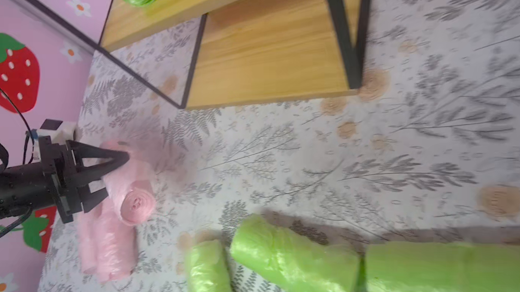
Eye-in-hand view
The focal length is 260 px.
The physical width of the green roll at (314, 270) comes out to 2 inches.
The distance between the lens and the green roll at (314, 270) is 9 inches.
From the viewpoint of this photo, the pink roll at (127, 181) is 13 inches away.
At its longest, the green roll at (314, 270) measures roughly 5 inches.
